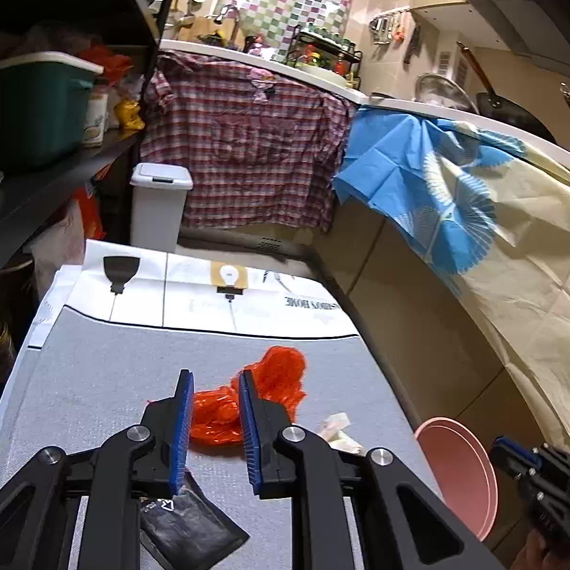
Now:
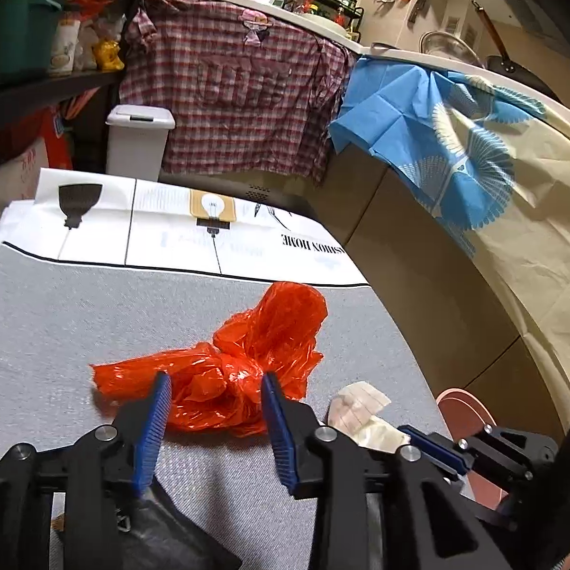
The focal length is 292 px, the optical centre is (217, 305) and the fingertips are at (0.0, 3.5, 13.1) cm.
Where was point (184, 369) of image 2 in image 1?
[211, 403]
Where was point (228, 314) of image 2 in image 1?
[242, 365]
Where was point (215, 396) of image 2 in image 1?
[232, 420]
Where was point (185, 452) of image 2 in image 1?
[211, 460]
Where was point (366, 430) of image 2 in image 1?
[334, 445]
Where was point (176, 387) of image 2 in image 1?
[207, 415]
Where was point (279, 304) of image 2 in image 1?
[274, 361]
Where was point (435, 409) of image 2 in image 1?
[410, 436]
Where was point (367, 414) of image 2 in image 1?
[334, 432]
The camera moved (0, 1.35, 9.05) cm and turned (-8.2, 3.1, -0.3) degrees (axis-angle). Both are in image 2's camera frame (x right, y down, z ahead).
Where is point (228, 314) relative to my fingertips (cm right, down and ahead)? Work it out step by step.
Match in image 1: (242, 365)
Lens distortion: small
With the camera's turn undone = (242, 365) rotated by (8.2, -3.1, 0.3) degrees = (226, 322)
Shift in y = 322 - 314 = 8 px, too small to triangulate
Estimated depth ≈ 25.8 cm
Right of the camera = (x - centre x) · depth / focal length = (228 - 217) · 25.8 / 292 = 1.0 cm
Down from the camera = (y - centre y) · depth / focal length = (314 - 305) · 25.8 / 292 = 0.8 cm
Offset = (right, down, depth) - fingertips = (1.0, 0.8, 25.8) - (0.0, 3.5, 13.1) = (1.0, -2.7, 12.7) cm
Between the fingers? no
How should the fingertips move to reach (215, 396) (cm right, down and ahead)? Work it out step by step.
Match in image 1: (232, 420)
Lens distortion: too large to triangulate
Estimated depth ≈ 14.9 cm
Right of the camera ≈ -0.1 cm
Down from the camera ≈ 4.8 cm
Offset = (right, down, depth) - fingertips = (-0.1, 4.8, 14.9) - (0.0, 3.5, 13.1) = (-0.1, 1.3, 1.8) cm
Between the fingers? maybe
